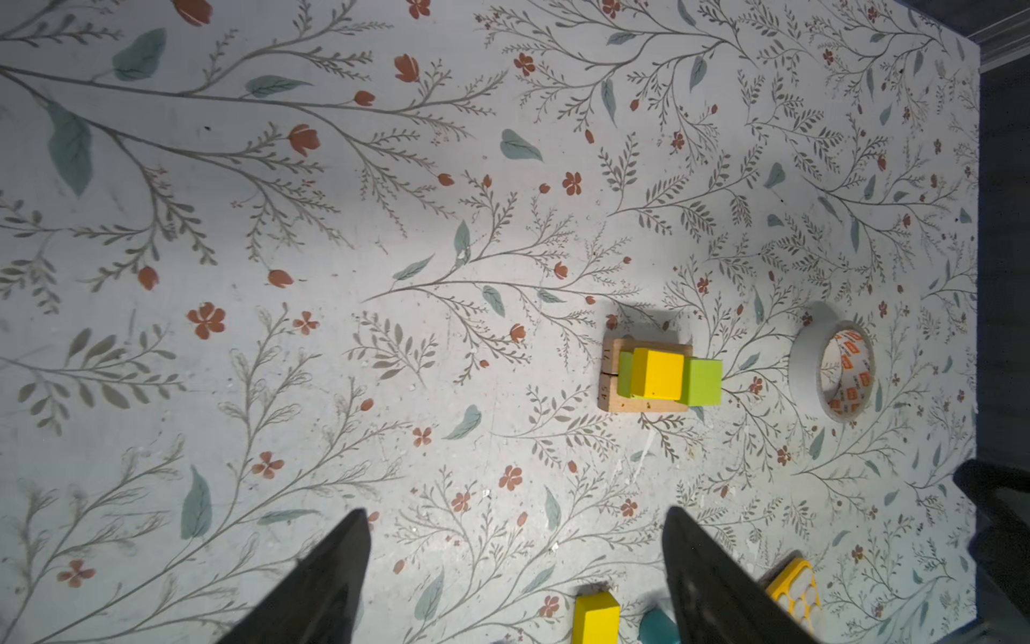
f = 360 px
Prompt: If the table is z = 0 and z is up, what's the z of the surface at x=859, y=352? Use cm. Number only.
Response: 1.6

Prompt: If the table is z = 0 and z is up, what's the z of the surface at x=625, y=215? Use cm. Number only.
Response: 0.0

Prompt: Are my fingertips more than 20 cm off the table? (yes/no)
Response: no

